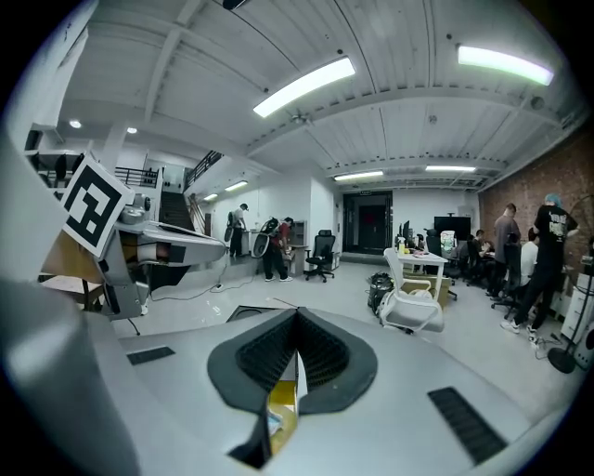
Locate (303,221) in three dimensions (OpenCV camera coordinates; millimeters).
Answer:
(95, -400, 3183)

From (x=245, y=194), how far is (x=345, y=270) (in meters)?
3.845

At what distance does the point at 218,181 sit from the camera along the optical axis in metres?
4.283

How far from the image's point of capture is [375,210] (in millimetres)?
4290

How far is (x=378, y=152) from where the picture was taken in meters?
2.522

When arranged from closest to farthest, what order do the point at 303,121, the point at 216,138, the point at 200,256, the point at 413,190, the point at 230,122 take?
the point at 200,256, the point at 303,121, the point at 230,122, the point at 216,138, the point at 413,190

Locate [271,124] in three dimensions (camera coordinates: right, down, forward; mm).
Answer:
(-454, -1905, 1921)

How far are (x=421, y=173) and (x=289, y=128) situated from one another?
348.9cm

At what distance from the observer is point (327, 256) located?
3011mm

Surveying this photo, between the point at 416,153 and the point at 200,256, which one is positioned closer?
the point at 200,256

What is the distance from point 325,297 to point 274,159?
316.1 centimetres

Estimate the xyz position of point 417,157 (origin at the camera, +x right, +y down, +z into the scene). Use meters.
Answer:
(2.615, -1.806, 2.294)

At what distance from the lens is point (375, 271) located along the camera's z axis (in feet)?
10.880

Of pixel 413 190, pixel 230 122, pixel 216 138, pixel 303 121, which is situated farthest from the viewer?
pixel 413 190

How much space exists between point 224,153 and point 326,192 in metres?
2.679

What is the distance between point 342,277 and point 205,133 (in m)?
4.011

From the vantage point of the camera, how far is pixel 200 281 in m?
2.191

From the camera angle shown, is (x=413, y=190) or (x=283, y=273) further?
(x=413, y=190)

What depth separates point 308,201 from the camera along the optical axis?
124.66 inches

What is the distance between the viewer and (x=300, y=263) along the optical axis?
312.7cm

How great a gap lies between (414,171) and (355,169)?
1676 millimetres

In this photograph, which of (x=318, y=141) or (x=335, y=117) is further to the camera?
(x=318, y=141)

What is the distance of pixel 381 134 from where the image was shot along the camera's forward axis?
193.8cm
